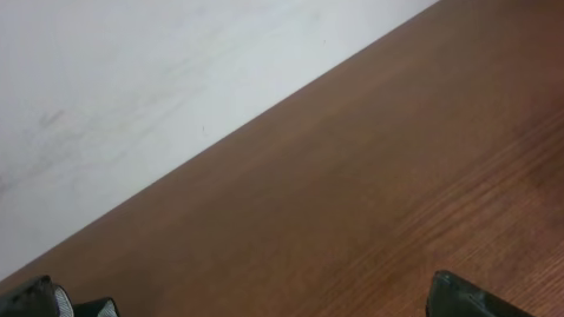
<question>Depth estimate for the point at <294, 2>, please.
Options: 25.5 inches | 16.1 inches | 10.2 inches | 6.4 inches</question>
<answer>25.5 inches</answer>
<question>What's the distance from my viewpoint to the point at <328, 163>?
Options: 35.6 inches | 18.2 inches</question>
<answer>18.2 inches</answer>
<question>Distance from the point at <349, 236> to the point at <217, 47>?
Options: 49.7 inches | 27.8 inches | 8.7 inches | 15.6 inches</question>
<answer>15.6 inches</answer>
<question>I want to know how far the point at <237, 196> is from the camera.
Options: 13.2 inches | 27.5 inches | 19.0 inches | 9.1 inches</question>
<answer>19.0 inches</answer>
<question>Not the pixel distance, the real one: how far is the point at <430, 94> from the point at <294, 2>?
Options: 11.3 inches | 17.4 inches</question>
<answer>11.3 inches</answer>
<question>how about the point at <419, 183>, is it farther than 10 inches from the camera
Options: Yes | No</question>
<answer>Yes</answer>
